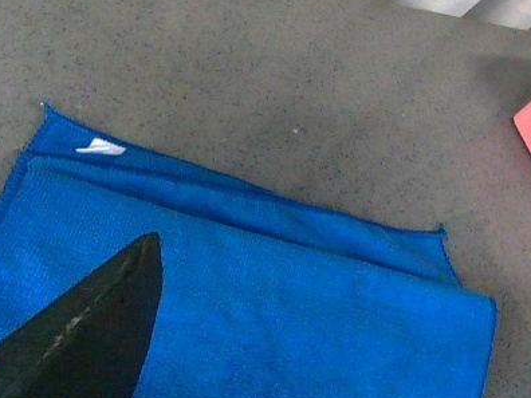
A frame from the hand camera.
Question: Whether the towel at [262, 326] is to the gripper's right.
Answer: no

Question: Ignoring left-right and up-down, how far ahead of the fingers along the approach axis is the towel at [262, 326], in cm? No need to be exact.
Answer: 16 centimetres

